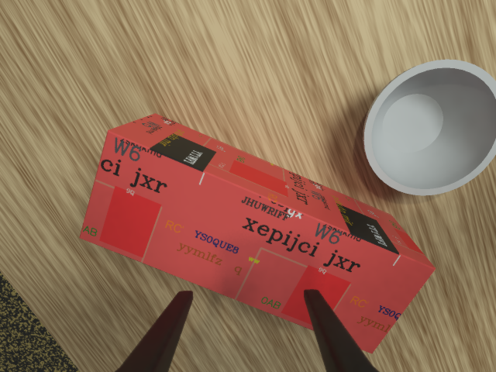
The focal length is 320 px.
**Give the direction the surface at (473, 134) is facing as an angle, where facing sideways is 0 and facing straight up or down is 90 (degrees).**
26 deg

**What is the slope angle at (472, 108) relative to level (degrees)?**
62 deg

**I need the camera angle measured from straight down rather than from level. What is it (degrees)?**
20 deg

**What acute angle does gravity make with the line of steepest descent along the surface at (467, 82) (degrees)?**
20 deg

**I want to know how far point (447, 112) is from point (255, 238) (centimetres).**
16.9 cm

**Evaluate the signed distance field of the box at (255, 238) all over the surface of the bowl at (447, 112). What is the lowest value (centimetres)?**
2.8 cm

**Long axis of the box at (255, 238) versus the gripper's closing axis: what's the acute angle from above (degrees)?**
24 deg

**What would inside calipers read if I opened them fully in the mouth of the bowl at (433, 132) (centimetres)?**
7.9 cm

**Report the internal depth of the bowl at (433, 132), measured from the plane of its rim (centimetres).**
3.5 cm

